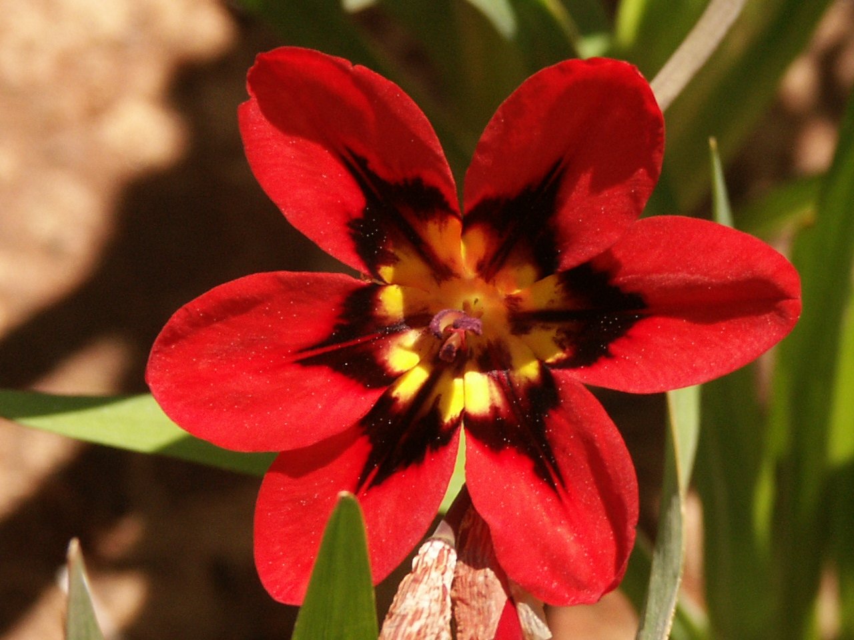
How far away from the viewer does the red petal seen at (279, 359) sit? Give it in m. approx. 0.12m
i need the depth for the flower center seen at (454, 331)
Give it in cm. approx. 13cm
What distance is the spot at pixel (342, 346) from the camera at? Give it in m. approx. 0.12m
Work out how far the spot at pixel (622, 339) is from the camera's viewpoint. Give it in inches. approx. 5in
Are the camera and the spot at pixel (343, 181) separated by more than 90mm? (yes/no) yes
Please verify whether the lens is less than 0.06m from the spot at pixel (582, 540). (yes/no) no
